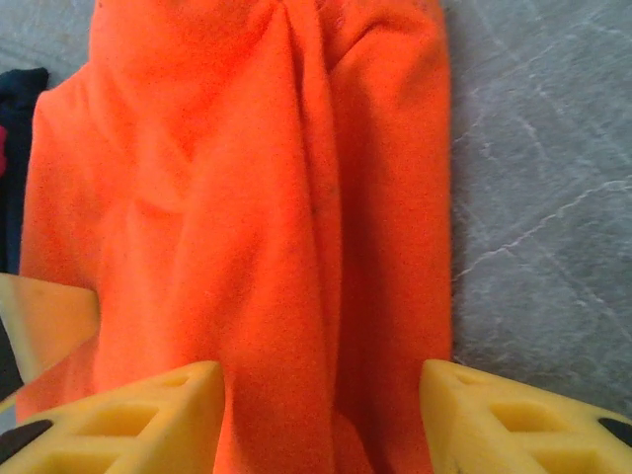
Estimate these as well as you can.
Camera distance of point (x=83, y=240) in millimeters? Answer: 166
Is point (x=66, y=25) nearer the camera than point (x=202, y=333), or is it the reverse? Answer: point (x=202, y=333)
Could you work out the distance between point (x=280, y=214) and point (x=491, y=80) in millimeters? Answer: 64
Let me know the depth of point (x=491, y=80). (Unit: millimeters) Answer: 98
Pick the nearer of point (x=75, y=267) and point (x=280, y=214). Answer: point (x=280, y=214)
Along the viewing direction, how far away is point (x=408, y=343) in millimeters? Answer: 100
